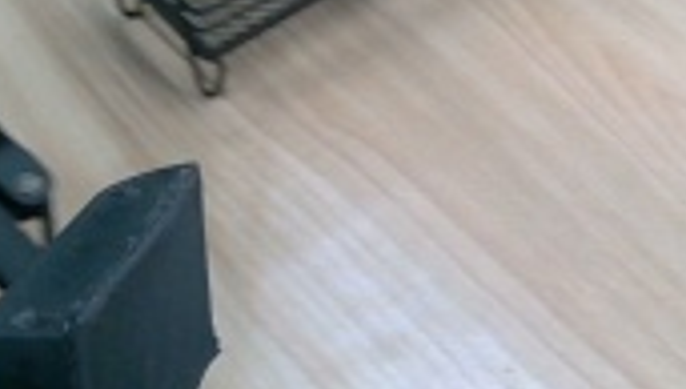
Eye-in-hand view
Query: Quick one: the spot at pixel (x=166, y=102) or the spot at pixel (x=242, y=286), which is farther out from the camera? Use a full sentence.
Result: Between the spot at pixel (x=242, y=286) and the spot at pixel (x=166, y=102), the one lying at greater depth is the spot at pixel (x=166, y=102).
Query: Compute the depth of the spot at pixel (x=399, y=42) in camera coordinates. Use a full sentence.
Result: The spot at pixel (x=399, y=42) appears at a camera distance of 14.4 inches.
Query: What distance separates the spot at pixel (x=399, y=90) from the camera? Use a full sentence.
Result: The spot at pixel (x=399, y=90) is at a depth of 13.7 inches.
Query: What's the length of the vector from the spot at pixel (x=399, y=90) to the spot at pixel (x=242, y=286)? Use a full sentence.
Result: In the real scene, the spot at pixel (x=399, y=90) and the spot at pixel (x=242, y=286) are separated by 4.1 inches, point to point.
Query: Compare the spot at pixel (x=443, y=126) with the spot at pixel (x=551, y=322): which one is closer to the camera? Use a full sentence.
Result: Between the spot at pixel (x=551, y=322) and the spot at pixel (x=443, y=126), the nearer to the camera turns out to be the spot at pixel (x=551, y=322).
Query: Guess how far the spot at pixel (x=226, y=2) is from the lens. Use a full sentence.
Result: The image puts the spot at pixel (x=226, y=2) at a depth of 15.2 inches.
